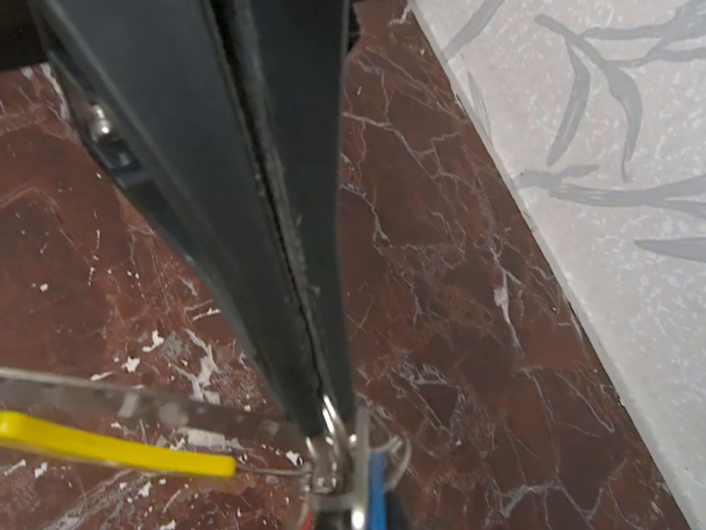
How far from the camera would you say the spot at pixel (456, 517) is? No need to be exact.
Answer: 19 in.
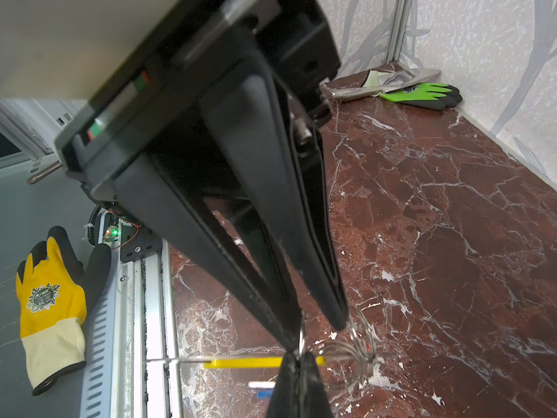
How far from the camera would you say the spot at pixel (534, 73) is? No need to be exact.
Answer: 18 in.
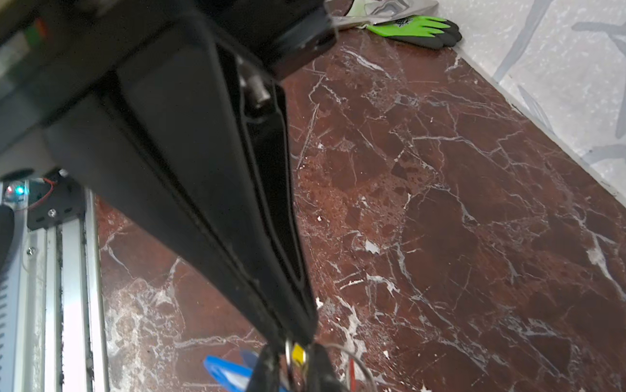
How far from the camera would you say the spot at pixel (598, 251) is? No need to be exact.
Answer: 18 in.
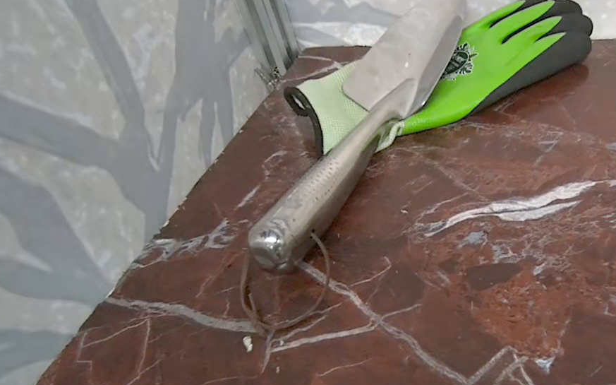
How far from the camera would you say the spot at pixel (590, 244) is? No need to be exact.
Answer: 8 in.
